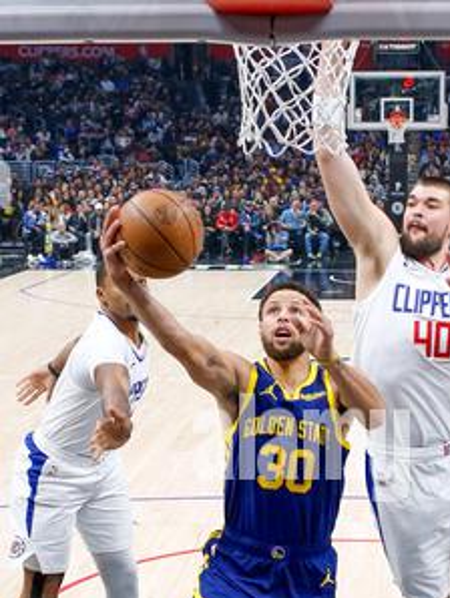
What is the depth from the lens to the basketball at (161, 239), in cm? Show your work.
Opposite edges: (160, 188), (160, 279)
True size across the line of sight ≈ 27.7 cm
Size in the image = 279 − 188 = 91 px
Focal length ≈ 1200 px
Distance from the camera = focal length × true size / size in the image = 1200 × 27.7 / 91 = 365.3 cm
